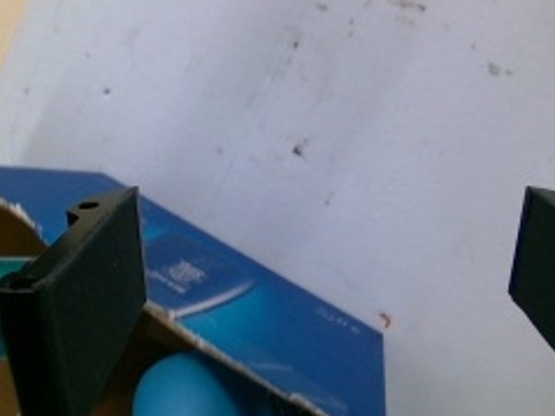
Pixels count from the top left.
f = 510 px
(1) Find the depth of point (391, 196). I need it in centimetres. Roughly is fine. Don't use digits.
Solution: thirty-six centimetres
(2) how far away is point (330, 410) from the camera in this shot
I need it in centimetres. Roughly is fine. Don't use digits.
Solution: twenty-one centimetres
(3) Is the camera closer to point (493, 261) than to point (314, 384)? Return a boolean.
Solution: false
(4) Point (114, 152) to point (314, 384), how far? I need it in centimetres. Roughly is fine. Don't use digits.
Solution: twenty-five centimetres
